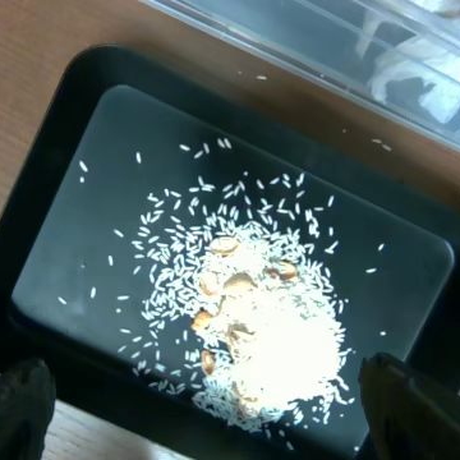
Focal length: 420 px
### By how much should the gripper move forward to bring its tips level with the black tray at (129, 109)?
about 7.4 in

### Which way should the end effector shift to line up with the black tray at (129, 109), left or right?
left

